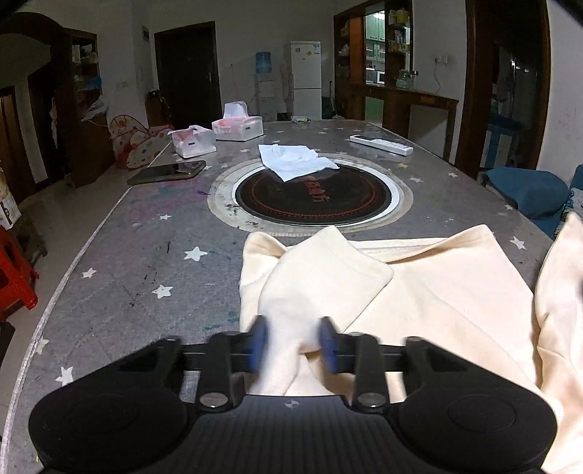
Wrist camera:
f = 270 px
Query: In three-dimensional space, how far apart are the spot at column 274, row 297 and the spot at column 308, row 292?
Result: approx. 2.4 cm
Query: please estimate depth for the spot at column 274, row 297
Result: approx. 18.0 cm
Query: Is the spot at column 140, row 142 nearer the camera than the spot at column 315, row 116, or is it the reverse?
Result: the spot at column 140, row 142
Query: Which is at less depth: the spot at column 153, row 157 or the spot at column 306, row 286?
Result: the spot at column 306, row 286
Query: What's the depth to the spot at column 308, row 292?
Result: approx. 18.7 cm
